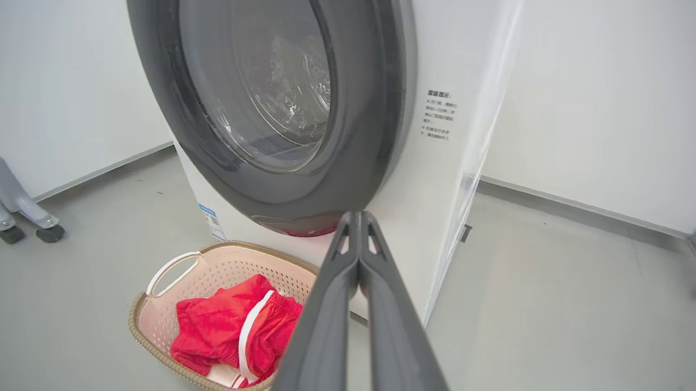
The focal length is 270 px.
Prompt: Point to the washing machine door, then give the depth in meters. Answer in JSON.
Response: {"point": [261, 98], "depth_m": 0.42}

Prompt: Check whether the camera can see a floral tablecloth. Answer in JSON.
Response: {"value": false}

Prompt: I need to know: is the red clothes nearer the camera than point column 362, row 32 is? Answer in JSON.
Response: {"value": false}

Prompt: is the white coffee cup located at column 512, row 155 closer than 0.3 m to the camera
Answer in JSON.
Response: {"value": null}

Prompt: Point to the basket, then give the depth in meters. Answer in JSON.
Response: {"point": [136, 320], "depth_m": 0.38}

